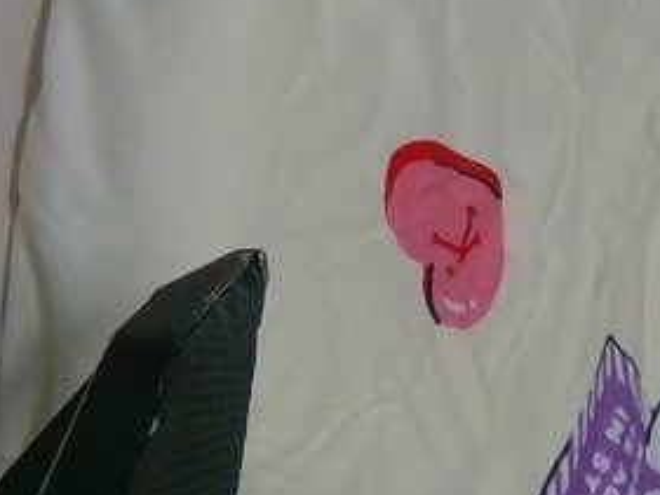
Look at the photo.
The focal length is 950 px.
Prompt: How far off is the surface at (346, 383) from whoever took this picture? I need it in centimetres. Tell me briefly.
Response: The depth of the surface at (346, 383) is 33.2 cm.

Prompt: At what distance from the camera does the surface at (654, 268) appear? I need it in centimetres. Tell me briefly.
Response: The surface at (654, 268) has a depth from the camera of 45.4 cm.

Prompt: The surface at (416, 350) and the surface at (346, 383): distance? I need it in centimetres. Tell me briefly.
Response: The Euclidean distance from the surface at (416, 350) to the surface at (346, 383) measures 3.3 cm.

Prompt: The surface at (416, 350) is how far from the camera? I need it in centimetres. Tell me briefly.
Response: From where the picture was taken, the surface at (416, 350) is about 35.0 cm away.

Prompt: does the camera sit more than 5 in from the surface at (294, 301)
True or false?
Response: True.

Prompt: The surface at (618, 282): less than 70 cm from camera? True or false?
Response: True.

